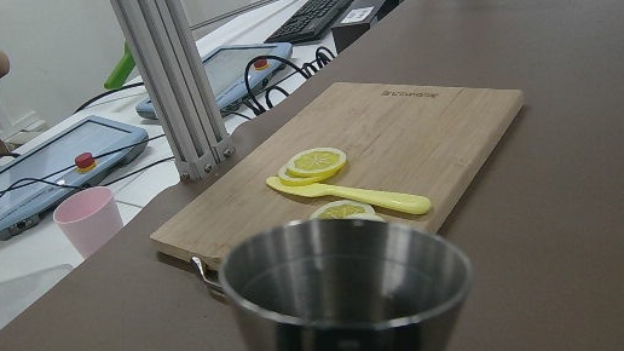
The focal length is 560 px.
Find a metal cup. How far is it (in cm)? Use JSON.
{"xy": [346, 305], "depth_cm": 13.0}
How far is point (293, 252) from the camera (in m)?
0.128
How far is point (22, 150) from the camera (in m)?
1.113
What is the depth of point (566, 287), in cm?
37.2
